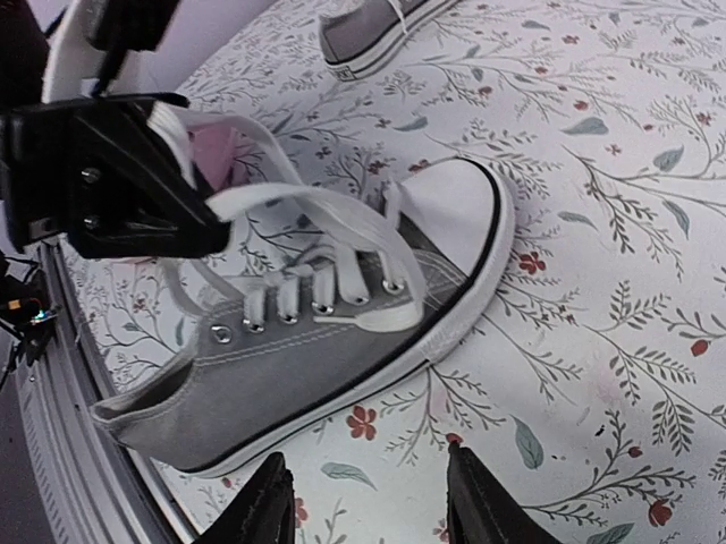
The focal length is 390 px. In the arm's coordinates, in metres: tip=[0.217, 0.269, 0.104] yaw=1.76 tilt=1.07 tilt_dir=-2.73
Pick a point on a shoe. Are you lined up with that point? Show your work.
Shoe: at (366, 33)
Where the gripper would land if lowered straight down: (440, 476)
Offset right in the picture ≈ -0.005 m
Offset up in the picture ≈ 0.354 m
Picture right, in the arm's axes = (cos(yaw), sin(yaw)) = (cos(1.76), sin(1.76)) = (-0.188, 0.982)
Picture up, in the arm's axes = (-sin(yaw), cos(yaw)) = (-0.982, -0.188)
Move = offset right * picture right + offset up * picture up = -0.005 * (-0.188, 0.982) + 0.354 * (-0.982, -0.188) = (-0.347, -0.071) m
New position = tip + move = (0.217, 0.269) + (-0.347, -0.071) = (-0.130, 0.198) m
Length of the move = sqrt((-0.347)^2 + (-0.071)^2) = 0.354 m
Lined up (within 0.02 m)? 0.354 >= 0.02, so no
